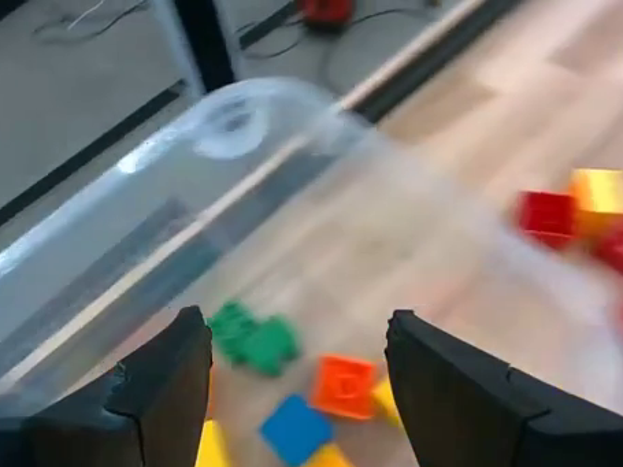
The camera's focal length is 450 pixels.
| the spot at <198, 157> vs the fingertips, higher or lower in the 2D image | higher |
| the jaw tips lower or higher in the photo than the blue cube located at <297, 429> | higher |
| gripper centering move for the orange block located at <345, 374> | right: 0.04 m, then down: 0.10 m |
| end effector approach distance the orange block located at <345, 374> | 0.12 m |
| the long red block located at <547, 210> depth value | 0.28 m |
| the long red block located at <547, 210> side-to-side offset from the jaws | right: 0.17 m |
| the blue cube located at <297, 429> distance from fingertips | 0.16 m |
